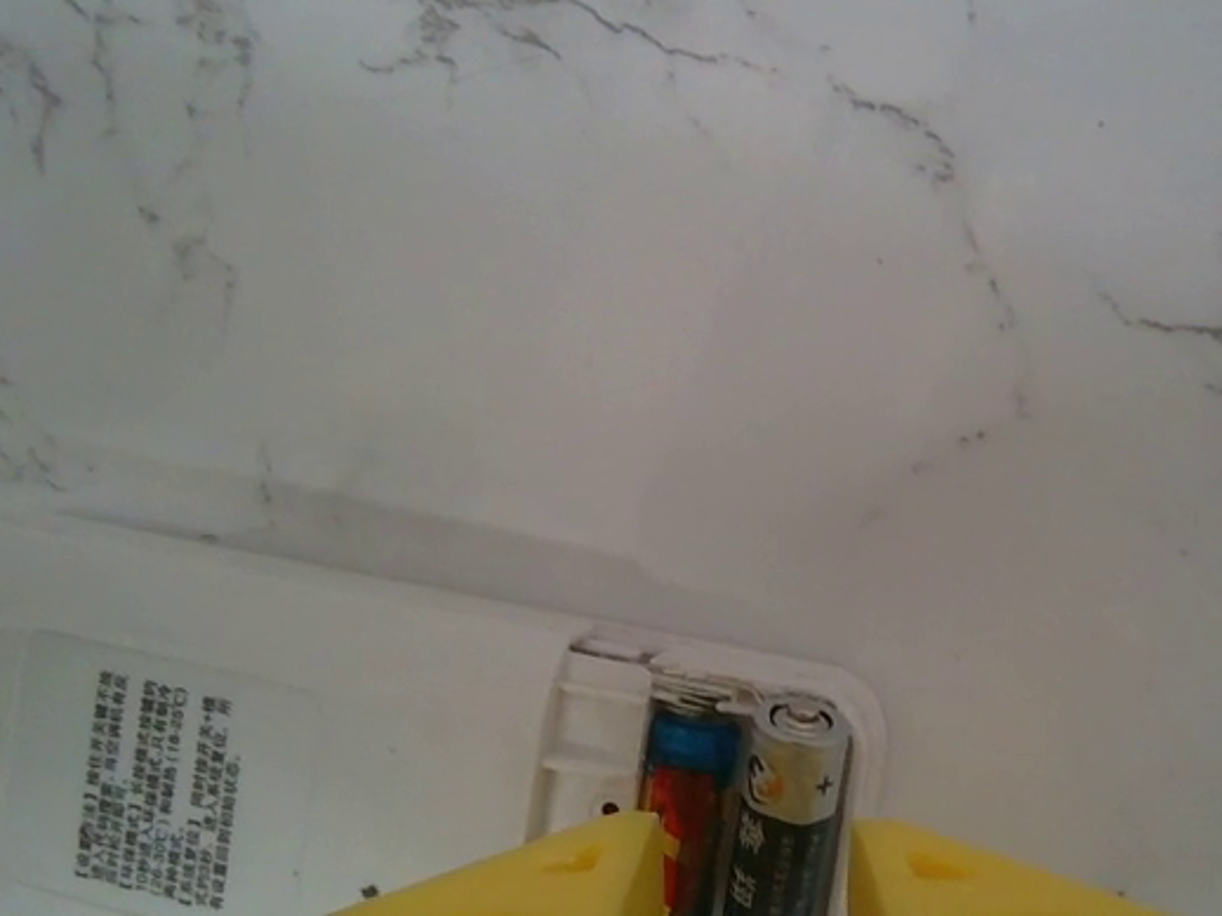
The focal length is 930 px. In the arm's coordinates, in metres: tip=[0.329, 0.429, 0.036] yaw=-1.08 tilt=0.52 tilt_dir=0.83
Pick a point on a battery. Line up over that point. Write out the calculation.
Battery: pixel (801, 733)
Spot straight below the gripper: (766, 845)
Error right in the image ≈ 0.004 m
Error up in the image ≈ 0.012 m
Image right, in the arm's axes = (cos(yaw), sin(yaw)) = (cos(-1.08), sin(-1.08)) = (0.471, -0.882)
Image up, in the arm's axes = (-sin(yaw), cos(yaw)) = (0.882, 0.471)
Move = error right × image right + error up × image up = 0.004 × (0.471, -0.882) + 0.012 × (0.882, 0.471) = (0.012, 0.002) m
Goal = tip + move = (0.329, 0.429) + (0.012, 0.002) = (0.341, 0.431) m
Distance to move = √(0.012² + 0.002²) = 0.012 m
Already lined up (within 0.02 m)? 0.012 < 0.02, so yes
